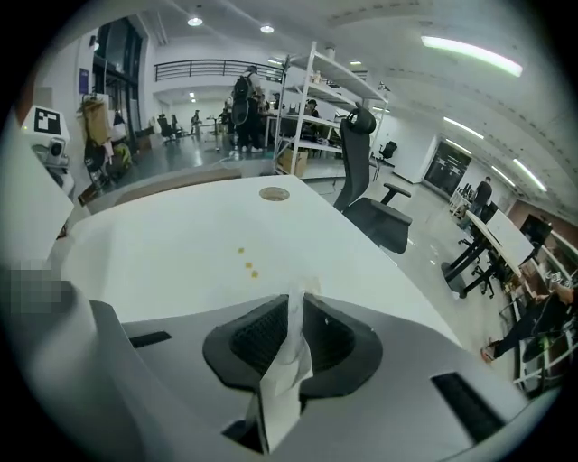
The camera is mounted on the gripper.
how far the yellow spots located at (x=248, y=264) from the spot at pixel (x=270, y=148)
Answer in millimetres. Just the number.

3284

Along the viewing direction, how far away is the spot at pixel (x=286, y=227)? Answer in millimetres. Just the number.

190

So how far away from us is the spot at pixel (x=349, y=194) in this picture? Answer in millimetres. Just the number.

802

